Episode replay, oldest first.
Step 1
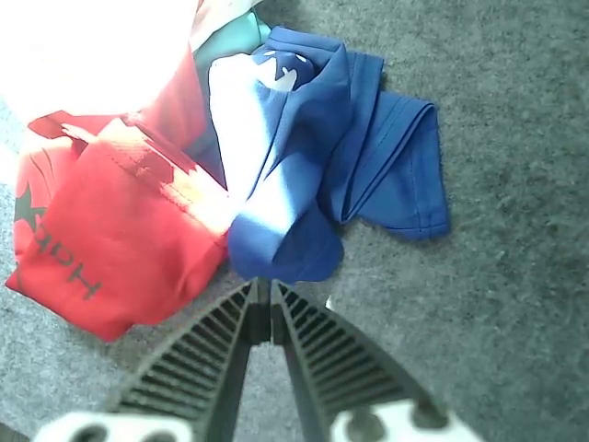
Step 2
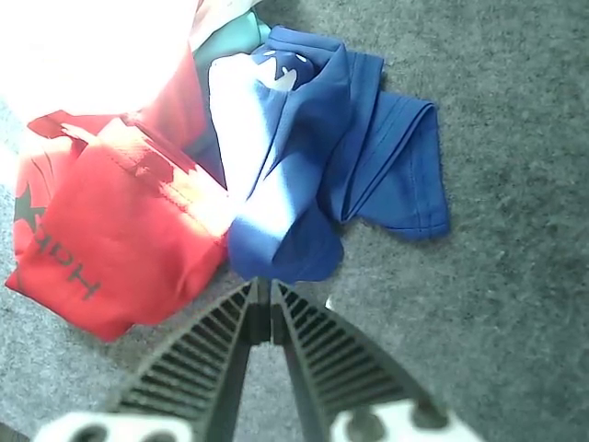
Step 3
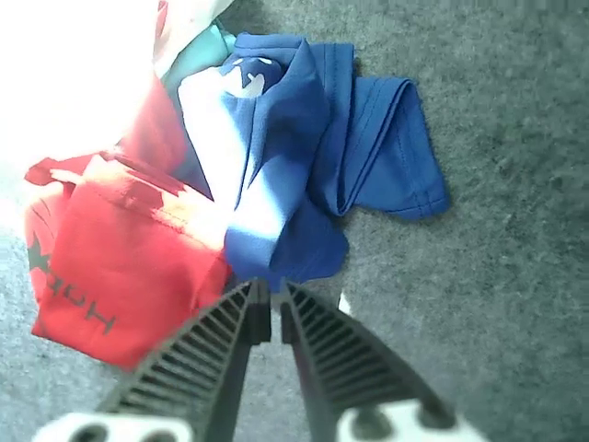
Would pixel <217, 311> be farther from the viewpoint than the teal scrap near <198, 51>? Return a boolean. False
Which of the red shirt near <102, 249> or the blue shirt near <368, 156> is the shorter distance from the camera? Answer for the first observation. red shirt
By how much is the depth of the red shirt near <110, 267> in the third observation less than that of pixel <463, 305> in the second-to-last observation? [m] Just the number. 0.037
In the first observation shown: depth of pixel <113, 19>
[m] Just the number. 0.191
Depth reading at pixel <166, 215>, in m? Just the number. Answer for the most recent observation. 0.227
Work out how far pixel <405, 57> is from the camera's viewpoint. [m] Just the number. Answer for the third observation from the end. 0.278
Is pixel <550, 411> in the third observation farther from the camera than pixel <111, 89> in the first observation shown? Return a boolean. True
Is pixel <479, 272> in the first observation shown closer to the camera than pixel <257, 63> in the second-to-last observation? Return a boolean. False
